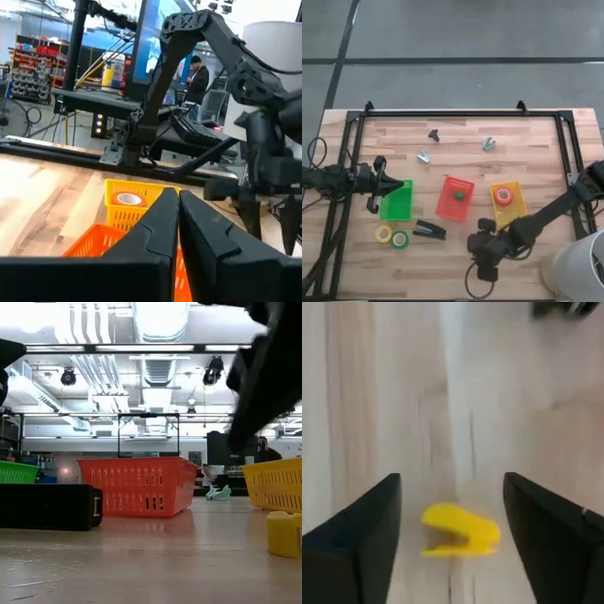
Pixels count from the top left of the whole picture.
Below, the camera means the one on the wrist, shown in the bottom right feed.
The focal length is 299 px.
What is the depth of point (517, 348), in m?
0.17
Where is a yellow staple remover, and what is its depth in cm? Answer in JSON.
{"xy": [459, 529], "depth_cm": 14.4}
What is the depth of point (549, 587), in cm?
7.7
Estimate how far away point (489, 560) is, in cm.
15.1
